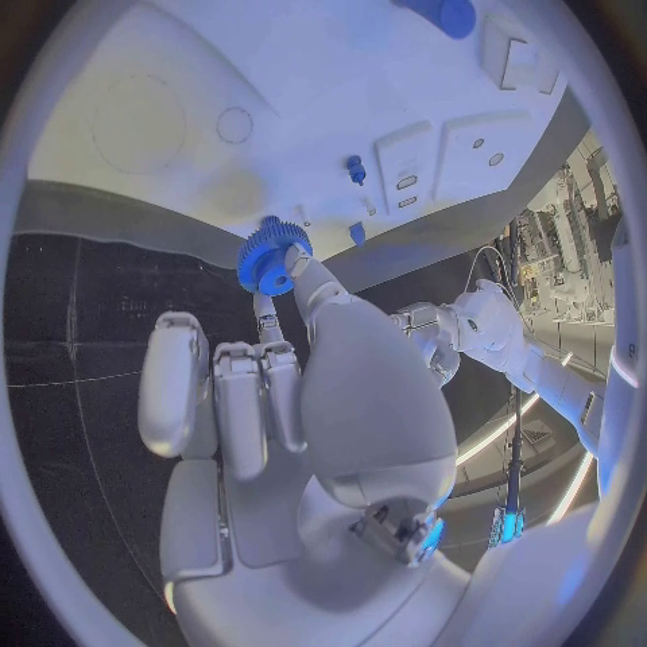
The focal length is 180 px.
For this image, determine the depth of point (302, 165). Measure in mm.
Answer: approximately 131 millimetres
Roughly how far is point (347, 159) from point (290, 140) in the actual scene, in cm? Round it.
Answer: approximately 5 centimetres
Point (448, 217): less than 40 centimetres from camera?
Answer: yep
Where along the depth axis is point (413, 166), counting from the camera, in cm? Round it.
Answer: approximately 14 centimetres
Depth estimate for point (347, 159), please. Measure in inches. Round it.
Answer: approximately 5 inches
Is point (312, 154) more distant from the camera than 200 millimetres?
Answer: nope
